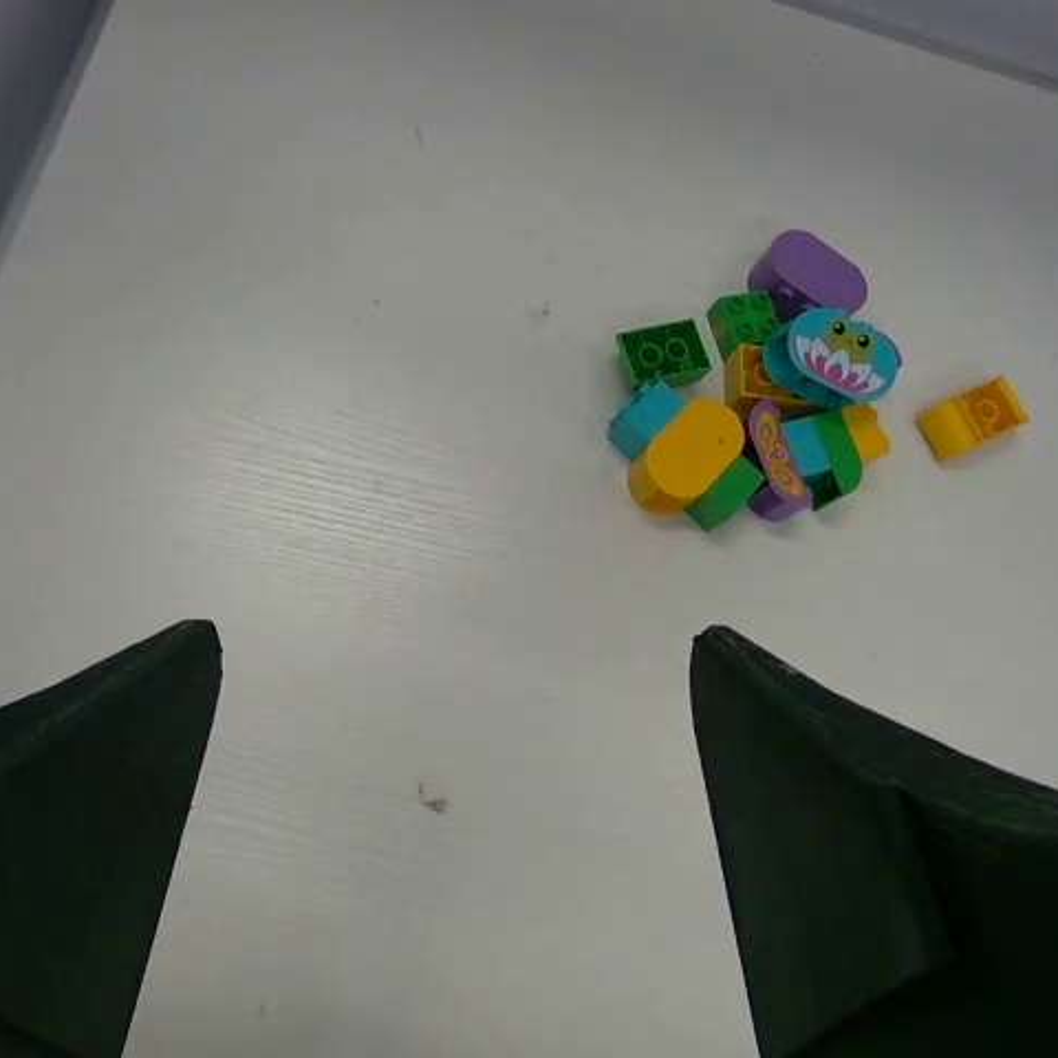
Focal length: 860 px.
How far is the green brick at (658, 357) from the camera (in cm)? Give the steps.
Real span ≈ 4.7 cm
Edges: (625, 365), (704, 347)
Span in pixels = √((704 − 625)² + (365 − 347)²) = 81 px
Depth = focal length × real span / span in pixels = 860 × 4.7 / 81 = 49.9 cm
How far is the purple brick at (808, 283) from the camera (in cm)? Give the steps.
Real span ≈ 5.0 cm
Edges: (780, 320), (835, 250)
Span in pixels = √((835 − 780)² + (320 − 250)²) = 89 px
Depth = focal length × real span / span in pixels = 860 × 5.0 / 89 = 48.3 cm
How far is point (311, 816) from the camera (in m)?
0.403
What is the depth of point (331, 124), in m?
0.500
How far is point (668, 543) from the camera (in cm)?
46.4
